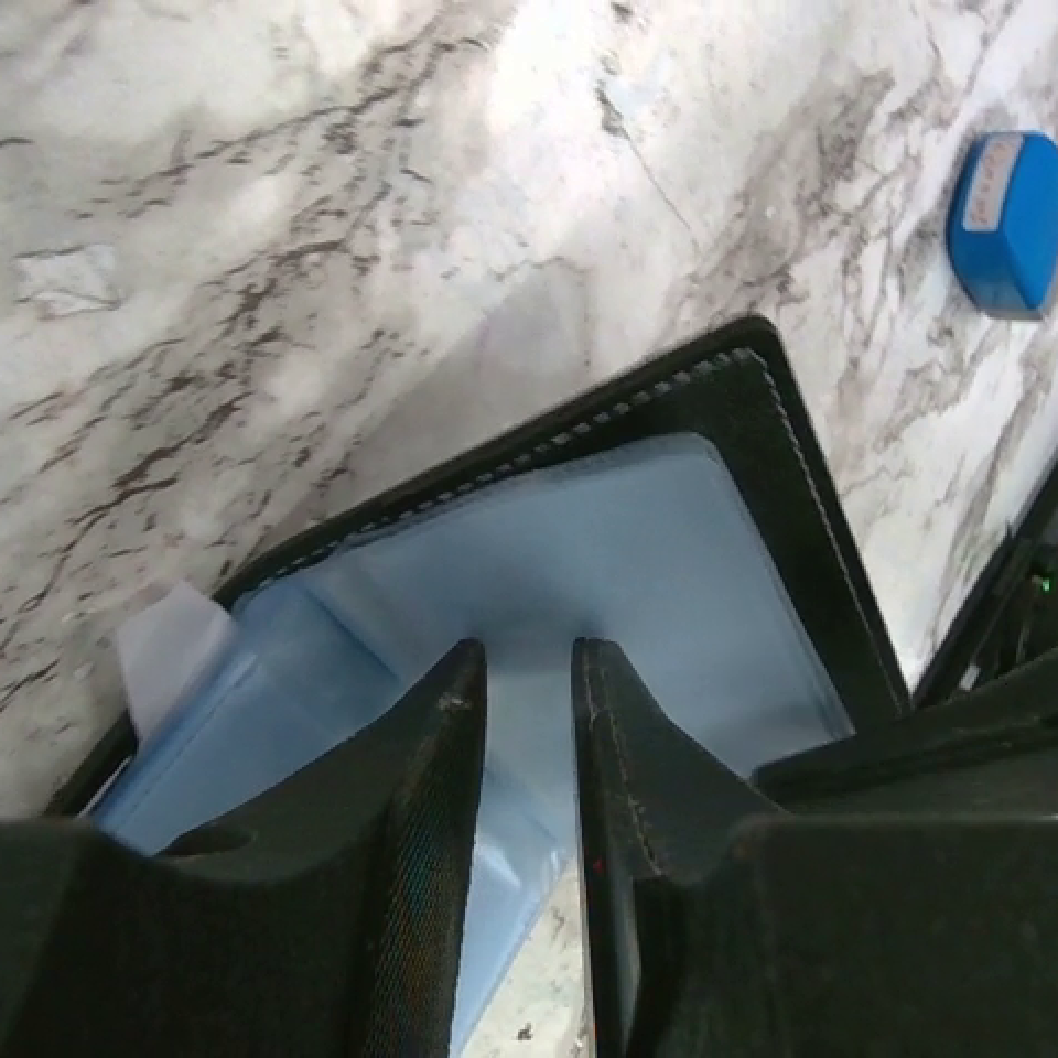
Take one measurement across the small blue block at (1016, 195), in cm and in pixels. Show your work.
True span ≈ 5.4 cm
Opposite edges: (987, 313), (1033, 131)
Apparent span = √((1033 - 987)² + (313 - 131)²) = 188 px
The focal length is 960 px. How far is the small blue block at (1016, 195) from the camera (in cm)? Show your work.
Distance from the camera = focal length × true span / apparent span = 960 × 5.4 / 188 = 27.6 cm
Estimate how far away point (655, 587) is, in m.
0.140
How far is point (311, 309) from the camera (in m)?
0.136
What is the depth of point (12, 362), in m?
0.109
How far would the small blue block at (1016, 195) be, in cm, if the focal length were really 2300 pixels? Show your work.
Distance from the camera = focal length × true span / apparent span = 2300 × 5.4 / 188 = 66.1 cm
